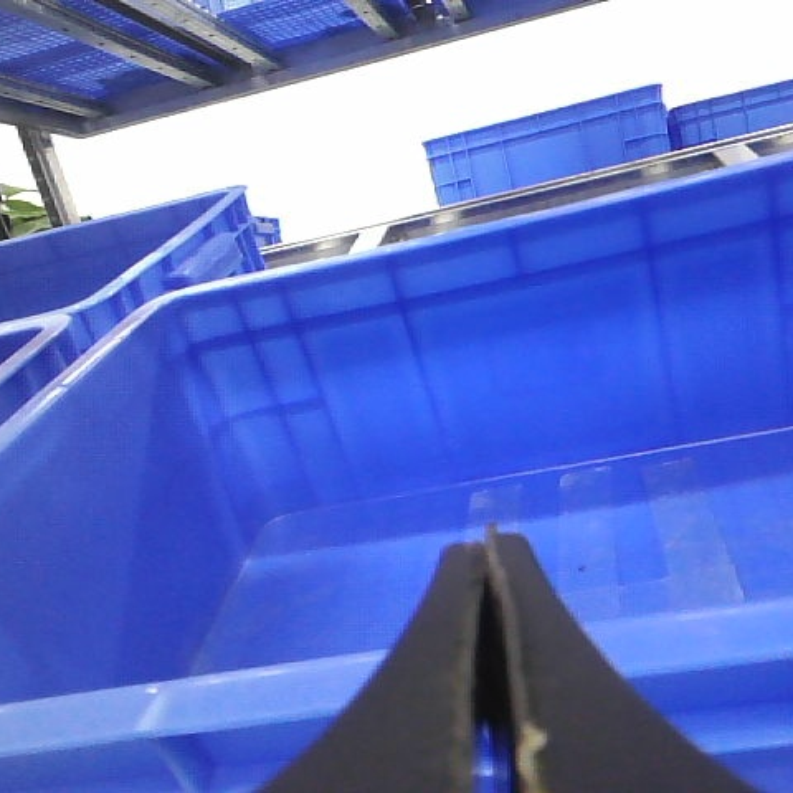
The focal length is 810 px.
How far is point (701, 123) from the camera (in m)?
1.483
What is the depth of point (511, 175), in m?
1.298
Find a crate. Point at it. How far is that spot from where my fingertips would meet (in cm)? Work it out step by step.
Where the fingertips would meet: pixel (486, 598), depth ~ 11.7 cm
Crate: pixel (620, 128), depth ~ 126.4 cm
Ahead = object depth - fingertip depth = 126.4 - 11.7 = 114.7 cm
Right of the fingertips ~ 21.5 cm
Down from the fingertips ~ -42.3 cm
Distance = sqrt(ahead**2 + right**2 + down**2) = sqrt(114.7**2 + 21.5**2 + (-42.3)**2) = 124.1 cm
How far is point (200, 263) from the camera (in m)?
0.609
